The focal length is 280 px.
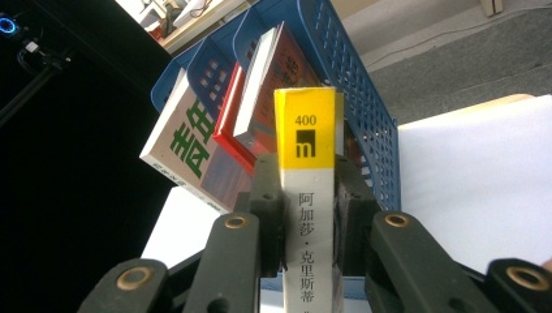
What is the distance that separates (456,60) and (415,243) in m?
1.561

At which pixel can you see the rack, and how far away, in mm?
[363,111], 338 mm

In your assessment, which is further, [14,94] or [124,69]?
[124,69]

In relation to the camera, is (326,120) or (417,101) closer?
(326,120)

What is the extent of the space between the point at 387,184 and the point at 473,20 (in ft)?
4.949

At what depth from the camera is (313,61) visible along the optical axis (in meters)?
0.378

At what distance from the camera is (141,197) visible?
5.191ft

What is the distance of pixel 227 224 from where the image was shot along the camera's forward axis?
69mm

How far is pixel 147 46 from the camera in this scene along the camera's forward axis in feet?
4.627

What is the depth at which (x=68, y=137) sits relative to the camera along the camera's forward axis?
1328 millimetres

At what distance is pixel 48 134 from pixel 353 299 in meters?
1.476

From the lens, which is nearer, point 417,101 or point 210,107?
point 210,107

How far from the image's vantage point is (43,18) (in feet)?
4.150

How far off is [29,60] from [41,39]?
107 mm

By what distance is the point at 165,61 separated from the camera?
58.20 inches

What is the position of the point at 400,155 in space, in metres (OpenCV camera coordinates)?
(0.187, -0.002, 0.424)

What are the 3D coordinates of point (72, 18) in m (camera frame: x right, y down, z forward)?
(-0.947, -0.642, 1.305)

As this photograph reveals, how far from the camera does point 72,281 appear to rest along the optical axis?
49.42 inches
